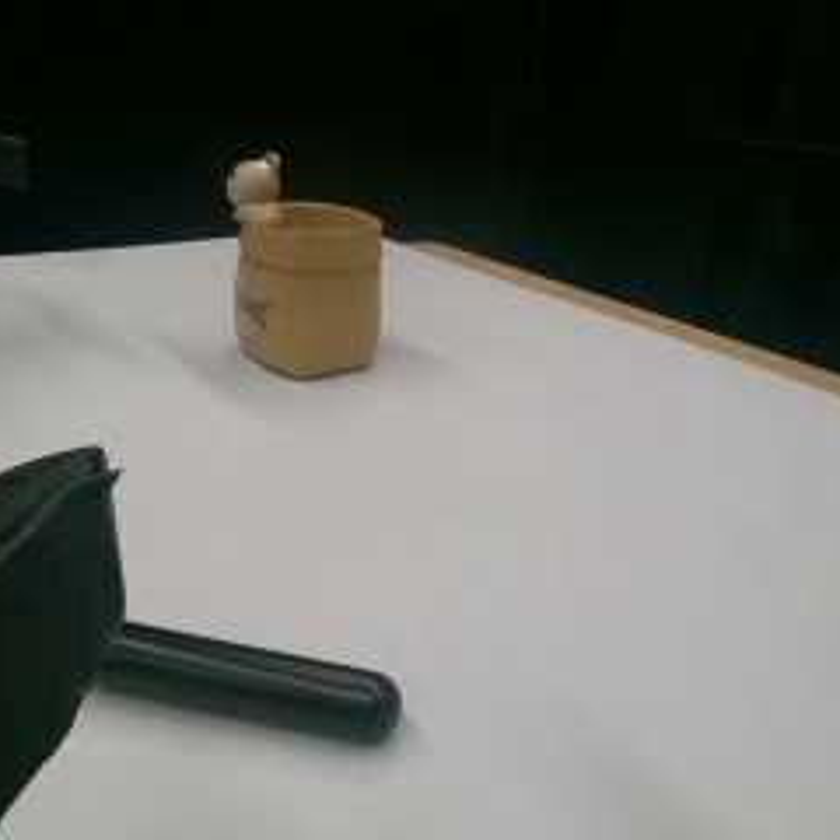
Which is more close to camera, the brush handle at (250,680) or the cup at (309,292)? The brush handle
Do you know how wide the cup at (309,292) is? 0.072 metres
